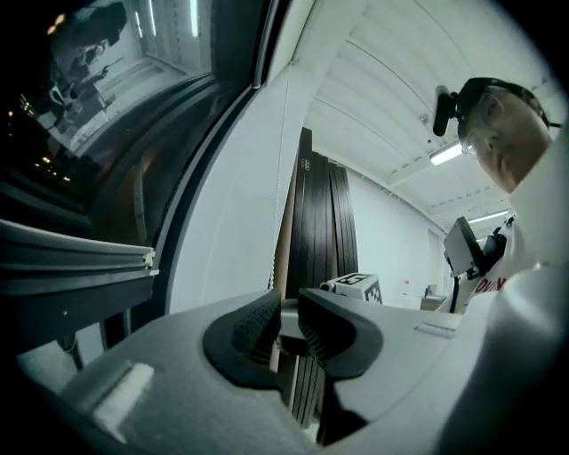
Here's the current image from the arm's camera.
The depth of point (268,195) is 0.39 metres.
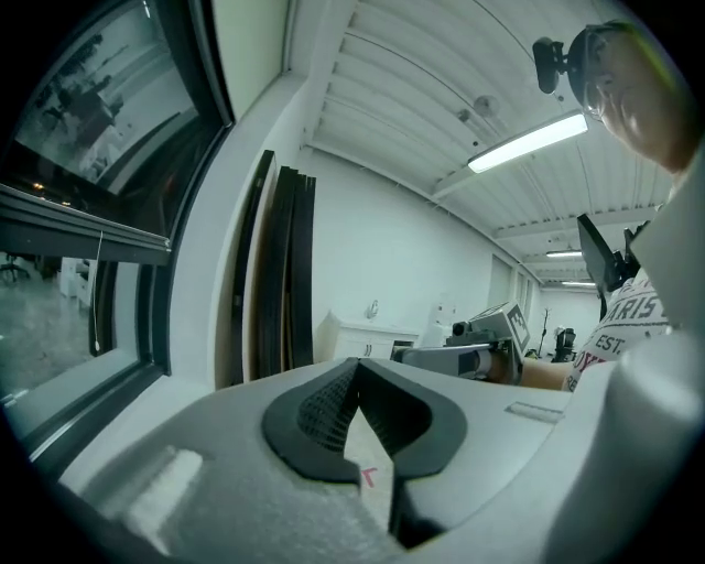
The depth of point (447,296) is 2.10 metres.
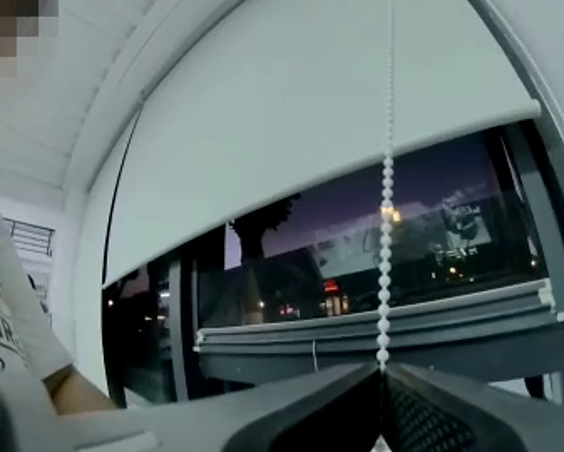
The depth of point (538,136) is 0.22 metres.
